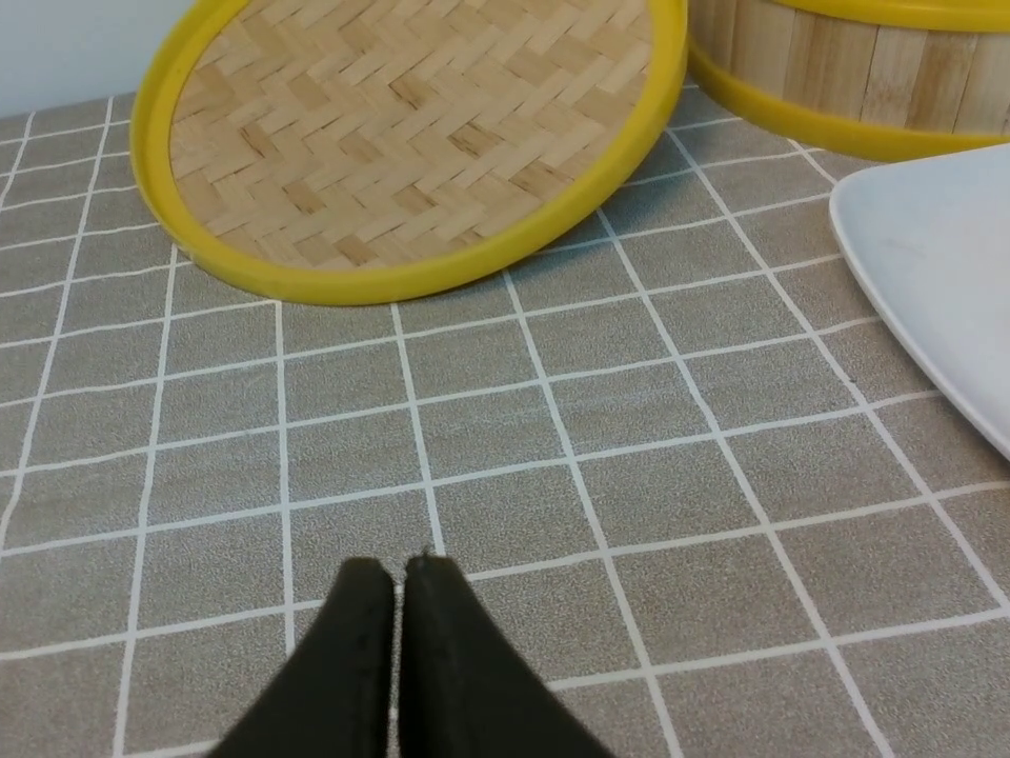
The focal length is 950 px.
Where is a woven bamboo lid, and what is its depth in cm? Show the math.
Position in the image: (413, 136)
Opposite edges: (133, 152), (648, 152)
Size in pixels = 648 - 133 = 515 px
Real size ~ 23.9 cm
Distance from the camera = focal length * real size / size in pixels = 950 * 23.9 / 515 = 44.1 cm
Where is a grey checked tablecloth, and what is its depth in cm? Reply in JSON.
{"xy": [15, 420], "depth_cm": 36.2}
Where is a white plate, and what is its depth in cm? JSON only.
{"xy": [952, 274], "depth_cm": 33.8}
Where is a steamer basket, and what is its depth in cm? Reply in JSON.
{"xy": [834, 64], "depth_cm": 39.9}
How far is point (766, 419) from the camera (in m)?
0.31
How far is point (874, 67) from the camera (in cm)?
38.8
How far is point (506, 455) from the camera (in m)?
0.31
